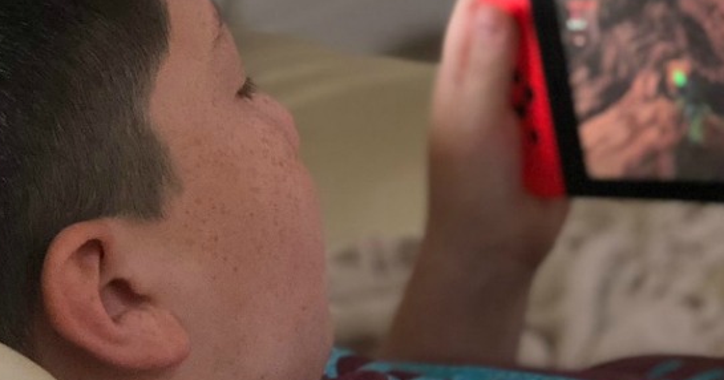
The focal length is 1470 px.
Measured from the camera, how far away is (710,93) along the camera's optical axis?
2.60 feet

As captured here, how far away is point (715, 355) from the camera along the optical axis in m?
0.97

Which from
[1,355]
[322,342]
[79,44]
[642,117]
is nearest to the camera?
[1,355]

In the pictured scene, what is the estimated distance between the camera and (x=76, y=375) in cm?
56

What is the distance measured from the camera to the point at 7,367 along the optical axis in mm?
435

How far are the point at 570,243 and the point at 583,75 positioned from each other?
1.00ft

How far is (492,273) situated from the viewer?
92 cm

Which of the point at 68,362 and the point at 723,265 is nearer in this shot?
the point at 68,362

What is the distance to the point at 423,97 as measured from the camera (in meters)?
1.24

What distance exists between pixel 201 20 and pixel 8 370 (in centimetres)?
21

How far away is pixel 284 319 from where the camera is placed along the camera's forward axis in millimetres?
620

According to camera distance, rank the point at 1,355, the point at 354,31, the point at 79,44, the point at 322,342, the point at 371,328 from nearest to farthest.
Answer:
1. the point at 1,355
2. the point at 79,44
3. the point at 322,342
4. the point at 371,328
5. the point at 354,31

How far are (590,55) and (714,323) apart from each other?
28 cm

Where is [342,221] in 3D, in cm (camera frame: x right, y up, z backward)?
(-2, -2, -112)

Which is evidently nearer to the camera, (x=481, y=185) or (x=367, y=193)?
(x=481, y=185)

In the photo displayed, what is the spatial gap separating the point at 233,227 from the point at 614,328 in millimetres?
484

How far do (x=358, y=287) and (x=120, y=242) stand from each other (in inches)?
21.0

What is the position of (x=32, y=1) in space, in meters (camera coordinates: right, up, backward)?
(-0.12, 0.07, -0.52)

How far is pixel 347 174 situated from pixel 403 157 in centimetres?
5

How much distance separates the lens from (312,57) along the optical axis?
1.38m

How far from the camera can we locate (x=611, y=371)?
0.85m

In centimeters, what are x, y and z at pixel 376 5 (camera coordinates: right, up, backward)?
(3, 36, -289)

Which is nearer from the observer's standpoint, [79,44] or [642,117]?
[79,44]
